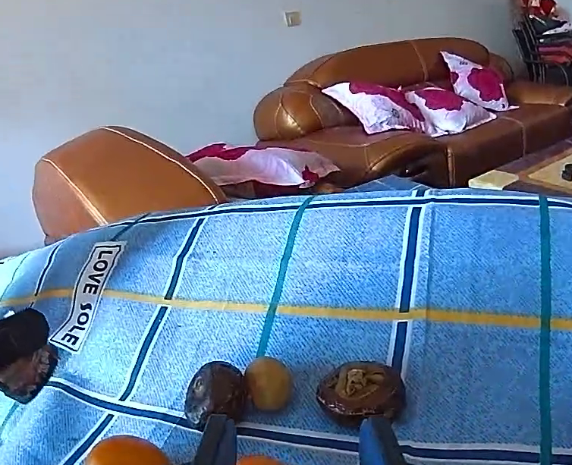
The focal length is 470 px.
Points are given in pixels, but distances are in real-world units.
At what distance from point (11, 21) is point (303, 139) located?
154.4 cm

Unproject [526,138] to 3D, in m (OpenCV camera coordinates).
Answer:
(1.324, -0.567, 2.324)

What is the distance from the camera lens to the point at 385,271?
10.40 inches

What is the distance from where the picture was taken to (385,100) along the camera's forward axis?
213.9 cm

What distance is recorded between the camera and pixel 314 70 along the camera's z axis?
2506 millimetres

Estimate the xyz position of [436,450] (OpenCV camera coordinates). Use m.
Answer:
(0.067, 0.094, 0.181)

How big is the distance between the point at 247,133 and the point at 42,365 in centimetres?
244.5

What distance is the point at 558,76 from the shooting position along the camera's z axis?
3.097 metres

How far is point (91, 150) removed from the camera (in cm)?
115.2

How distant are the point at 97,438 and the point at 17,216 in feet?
6.917

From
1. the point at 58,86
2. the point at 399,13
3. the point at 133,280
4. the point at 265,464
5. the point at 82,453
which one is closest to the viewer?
the point at 265,464

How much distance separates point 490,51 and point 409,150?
2.280 meters

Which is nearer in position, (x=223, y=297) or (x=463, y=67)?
(x=223, y=297)

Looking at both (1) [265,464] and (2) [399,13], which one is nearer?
(1) [265,464]

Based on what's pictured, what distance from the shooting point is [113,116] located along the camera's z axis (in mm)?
2141

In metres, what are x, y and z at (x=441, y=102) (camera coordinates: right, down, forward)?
(0.809, -0.709, 2.323)

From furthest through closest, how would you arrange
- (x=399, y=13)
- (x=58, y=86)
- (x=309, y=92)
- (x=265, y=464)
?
1. (x=399, y=13)
2. (x=309, y=92)
3. (x=58, y=86)
4. (x=265, y=464)

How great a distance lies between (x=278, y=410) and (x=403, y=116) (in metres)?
2.068

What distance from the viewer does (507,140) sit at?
221.4cm

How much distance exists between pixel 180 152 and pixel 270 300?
220.9 cm

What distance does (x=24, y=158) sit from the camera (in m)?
1.941

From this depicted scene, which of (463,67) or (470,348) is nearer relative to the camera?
(470,348)

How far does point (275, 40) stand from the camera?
251.2cm
